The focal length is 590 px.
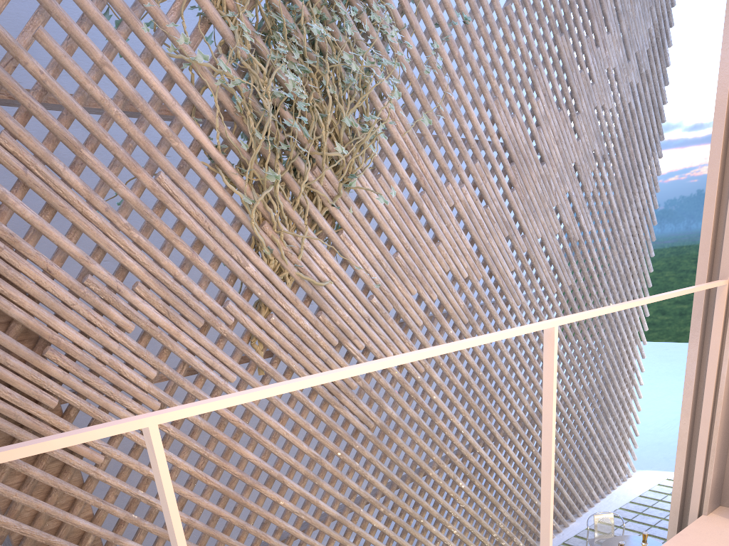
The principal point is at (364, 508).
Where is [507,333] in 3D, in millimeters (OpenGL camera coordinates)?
(178, 218, -729)

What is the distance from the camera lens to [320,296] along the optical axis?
227cm

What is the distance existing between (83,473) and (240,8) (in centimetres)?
226

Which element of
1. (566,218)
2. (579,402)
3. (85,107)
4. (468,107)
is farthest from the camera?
(579,402)

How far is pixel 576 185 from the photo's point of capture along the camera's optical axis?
3518 millimetres

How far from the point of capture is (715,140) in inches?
41.5

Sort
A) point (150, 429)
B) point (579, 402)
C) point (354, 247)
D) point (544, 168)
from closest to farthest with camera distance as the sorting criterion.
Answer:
1. point (150, 429)
2. point (354, 247)
3. point (544, 168)
4. point (579, 402)

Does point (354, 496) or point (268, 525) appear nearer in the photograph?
point (268, 525)

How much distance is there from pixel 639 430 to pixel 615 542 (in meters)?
3.54

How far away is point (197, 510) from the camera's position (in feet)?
7.02

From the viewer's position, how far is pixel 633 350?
4.72 metres

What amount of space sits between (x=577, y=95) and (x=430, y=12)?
139 centimetres

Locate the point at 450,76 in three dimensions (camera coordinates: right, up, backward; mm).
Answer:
(377, 1899, -2572)

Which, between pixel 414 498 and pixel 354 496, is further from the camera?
pixel 414 498

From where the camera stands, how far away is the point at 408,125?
2.43 meters

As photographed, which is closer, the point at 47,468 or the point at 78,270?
the point at 47,468

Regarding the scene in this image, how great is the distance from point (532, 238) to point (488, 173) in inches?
21.8

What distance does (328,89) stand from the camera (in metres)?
2.02

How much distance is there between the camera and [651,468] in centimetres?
535

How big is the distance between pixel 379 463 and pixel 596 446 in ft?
8.70

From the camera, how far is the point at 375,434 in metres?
4.51

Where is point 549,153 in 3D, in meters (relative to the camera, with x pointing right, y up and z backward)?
(1.02, 1.96, -3.23)

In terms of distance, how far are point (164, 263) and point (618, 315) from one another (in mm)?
3592
